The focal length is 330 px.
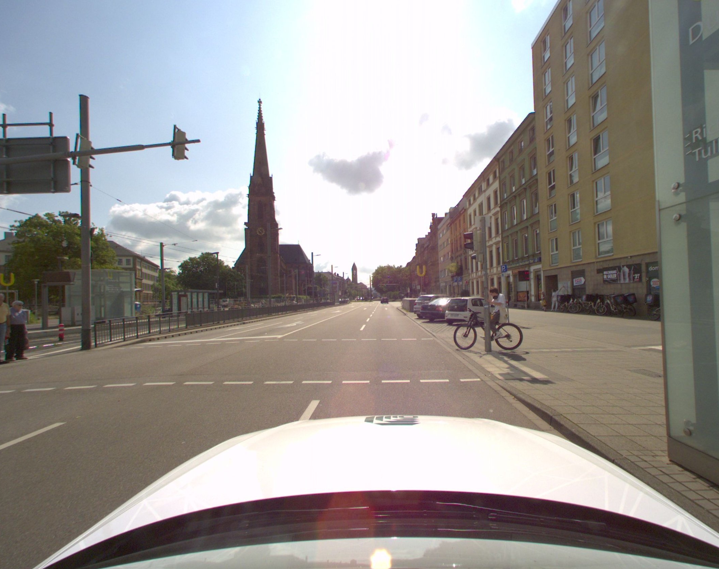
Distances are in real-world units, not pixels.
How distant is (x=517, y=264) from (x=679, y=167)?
3299 cm

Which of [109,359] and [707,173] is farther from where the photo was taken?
[109,359]

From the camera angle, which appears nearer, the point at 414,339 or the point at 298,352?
the point at 298,352

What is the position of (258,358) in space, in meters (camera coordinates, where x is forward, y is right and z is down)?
(8.34, -2.46, 1.82)

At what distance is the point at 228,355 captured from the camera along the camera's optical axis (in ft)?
29.3

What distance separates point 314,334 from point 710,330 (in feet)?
40.3

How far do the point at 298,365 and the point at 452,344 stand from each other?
15.9 ft

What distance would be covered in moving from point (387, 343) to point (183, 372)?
19.0 ft

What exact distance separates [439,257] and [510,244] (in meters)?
42.3

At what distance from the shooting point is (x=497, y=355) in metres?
7.75

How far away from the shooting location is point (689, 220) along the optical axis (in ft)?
7.55

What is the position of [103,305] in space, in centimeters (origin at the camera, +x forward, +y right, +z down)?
(2706, -1951, 159)

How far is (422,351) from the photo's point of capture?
8706 mm

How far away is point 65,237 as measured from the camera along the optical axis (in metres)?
70.6

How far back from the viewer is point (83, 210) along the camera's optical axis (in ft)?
41.9

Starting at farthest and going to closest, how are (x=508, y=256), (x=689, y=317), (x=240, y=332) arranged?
(x=508, y=256), (x=240, y=332), (x=689, y=317)

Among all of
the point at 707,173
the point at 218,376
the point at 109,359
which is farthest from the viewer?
the point at 109,359

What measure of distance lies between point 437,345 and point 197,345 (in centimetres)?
838

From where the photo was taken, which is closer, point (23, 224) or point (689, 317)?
point (689, 317)

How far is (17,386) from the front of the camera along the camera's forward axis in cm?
681

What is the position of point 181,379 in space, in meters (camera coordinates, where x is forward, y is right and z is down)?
(6.40, -3.27, 1.75)

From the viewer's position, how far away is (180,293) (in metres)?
36.3

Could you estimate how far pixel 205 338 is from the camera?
14.6 m
